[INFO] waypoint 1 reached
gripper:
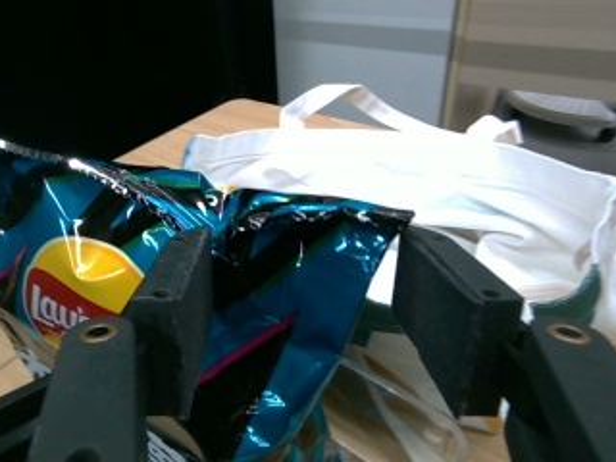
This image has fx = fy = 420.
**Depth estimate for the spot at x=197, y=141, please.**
333 millimetres

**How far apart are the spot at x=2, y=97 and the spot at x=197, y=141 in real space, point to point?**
1113 millimetres

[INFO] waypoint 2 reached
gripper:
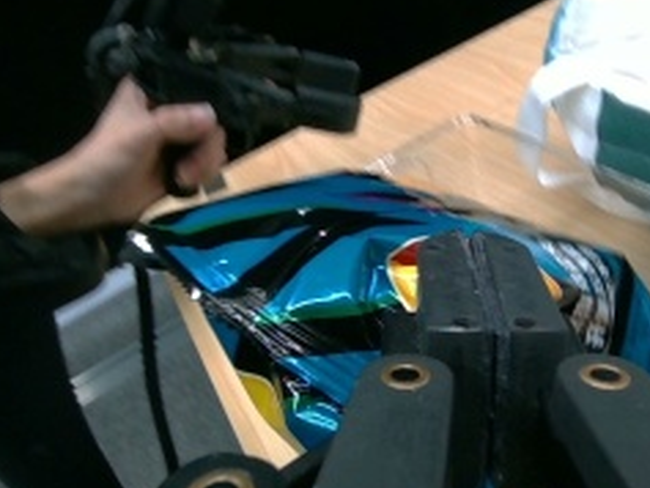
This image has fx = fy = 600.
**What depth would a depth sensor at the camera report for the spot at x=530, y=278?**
91 millimetres

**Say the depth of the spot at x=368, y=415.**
63 millimetres

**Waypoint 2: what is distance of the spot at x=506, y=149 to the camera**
339 millimetres

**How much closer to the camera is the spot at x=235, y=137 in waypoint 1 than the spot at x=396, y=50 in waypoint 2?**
1127 millimetres

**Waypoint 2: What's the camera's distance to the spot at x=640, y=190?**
260 millimetres

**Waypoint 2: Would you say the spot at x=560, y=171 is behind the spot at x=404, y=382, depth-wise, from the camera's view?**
Yes

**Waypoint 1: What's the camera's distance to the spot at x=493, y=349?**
76 millimetres

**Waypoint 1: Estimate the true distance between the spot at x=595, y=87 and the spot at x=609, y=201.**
1261 millimetres

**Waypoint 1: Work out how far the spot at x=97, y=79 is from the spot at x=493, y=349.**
1474 millimetres

